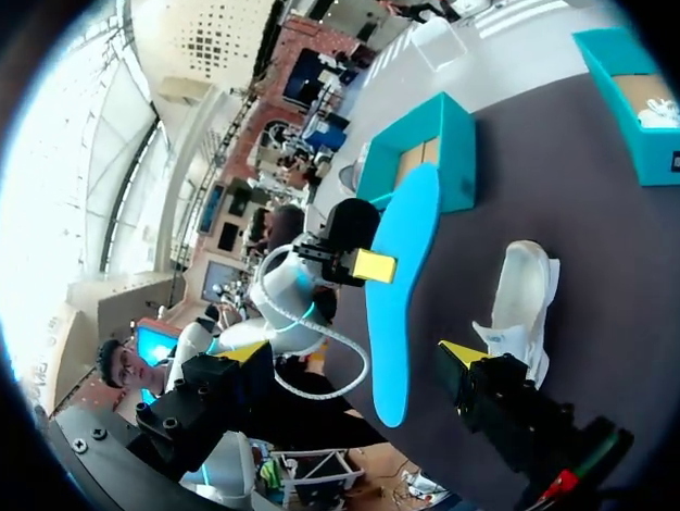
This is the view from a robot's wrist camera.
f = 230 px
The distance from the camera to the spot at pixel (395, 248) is 0.198 metres.
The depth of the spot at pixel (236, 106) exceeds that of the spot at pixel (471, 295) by 5.183 metres.
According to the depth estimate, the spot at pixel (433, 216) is 0.164 metres from the camera.
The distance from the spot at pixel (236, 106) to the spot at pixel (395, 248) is 7.961 metres.
